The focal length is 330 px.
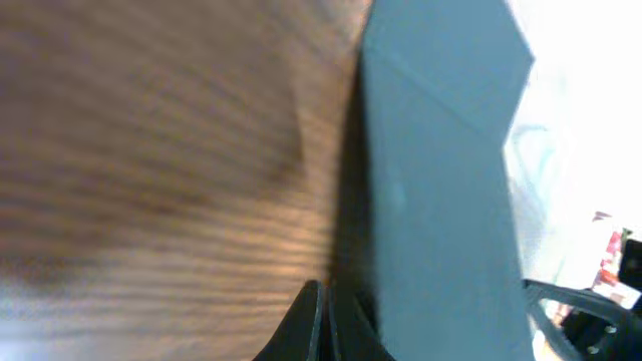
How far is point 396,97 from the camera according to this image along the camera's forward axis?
0.151 meters

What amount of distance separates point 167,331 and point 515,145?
307mm

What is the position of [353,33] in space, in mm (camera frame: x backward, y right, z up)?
(-125, 11, 56)

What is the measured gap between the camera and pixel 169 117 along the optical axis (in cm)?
8.8

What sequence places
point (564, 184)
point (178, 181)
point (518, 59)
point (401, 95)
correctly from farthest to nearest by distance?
point (564, 184) > point (518, 59) > point (401, 95) > point (178, 181)

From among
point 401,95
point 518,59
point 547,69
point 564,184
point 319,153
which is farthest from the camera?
point 564,184

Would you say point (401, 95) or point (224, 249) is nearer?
point (224, 249)

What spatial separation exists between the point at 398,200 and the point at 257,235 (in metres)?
0.071

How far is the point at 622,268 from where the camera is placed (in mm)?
285

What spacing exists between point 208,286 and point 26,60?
7.9 centimetres

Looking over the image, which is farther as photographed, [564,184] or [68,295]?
[564,184]

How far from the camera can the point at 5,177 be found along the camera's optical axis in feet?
0.226

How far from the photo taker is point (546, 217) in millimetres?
503

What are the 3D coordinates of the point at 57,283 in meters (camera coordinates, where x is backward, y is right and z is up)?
(-0.081, -0.067, -0.026)

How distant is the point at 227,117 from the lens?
99mm

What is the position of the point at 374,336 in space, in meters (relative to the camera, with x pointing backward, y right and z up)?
(-0.062, 0.010, -0.030)

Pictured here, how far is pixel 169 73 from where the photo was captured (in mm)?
85

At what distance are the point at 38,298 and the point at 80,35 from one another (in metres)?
0.063

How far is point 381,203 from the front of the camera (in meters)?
0.152

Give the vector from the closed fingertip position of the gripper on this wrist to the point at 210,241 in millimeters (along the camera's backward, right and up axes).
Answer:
(-12, -37, 14)

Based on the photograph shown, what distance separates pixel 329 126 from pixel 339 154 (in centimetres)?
1.4

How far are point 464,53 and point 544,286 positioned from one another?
8.33 inches

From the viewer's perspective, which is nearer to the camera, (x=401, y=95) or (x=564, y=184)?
(x=401, y=95)

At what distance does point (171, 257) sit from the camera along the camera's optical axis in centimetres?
9.9

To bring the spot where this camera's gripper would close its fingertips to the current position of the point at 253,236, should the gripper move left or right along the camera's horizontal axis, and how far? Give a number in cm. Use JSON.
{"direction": "left", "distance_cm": 2.5}

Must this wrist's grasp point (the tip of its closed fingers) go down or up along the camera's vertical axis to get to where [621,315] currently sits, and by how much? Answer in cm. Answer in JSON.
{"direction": "down", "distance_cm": 7.0}

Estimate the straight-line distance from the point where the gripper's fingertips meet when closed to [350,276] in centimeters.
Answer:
7.8
